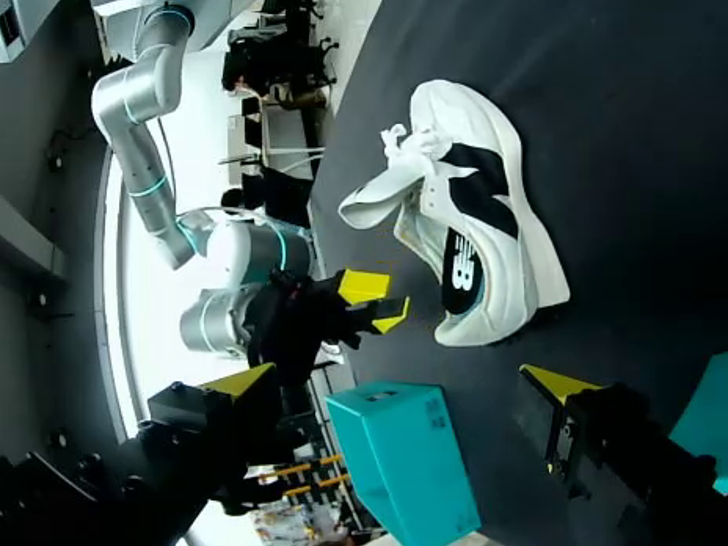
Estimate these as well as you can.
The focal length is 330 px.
the shoe at pixel column 473, row 214 camera depth (cm): 25.7
closest to lens, point column 648, row 171 or point column 422, row 328: point column 648, row 171
the shoe at pixel column 473, row 214 / point column 538, row 215 distance (cm): 7.8
depth to point column 490, row 113 (cm): 27.7
